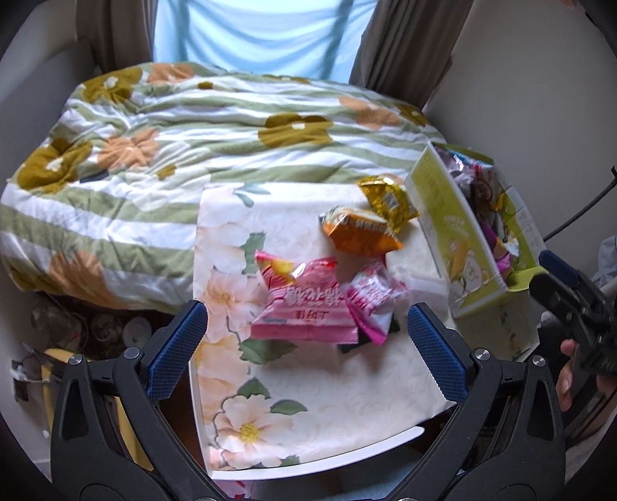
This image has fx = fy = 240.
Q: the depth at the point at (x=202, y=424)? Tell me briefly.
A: It's roughly 7.7 inches from the lens.
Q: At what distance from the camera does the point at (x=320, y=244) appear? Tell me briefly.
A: 14.7 inches from the camera.
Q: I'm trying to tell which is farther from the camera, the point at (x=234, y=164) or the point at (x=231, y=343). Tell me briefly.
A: The point at (x=234, y=164).
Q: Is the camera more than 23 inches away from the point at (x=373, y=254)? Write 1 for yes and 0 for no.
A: 0
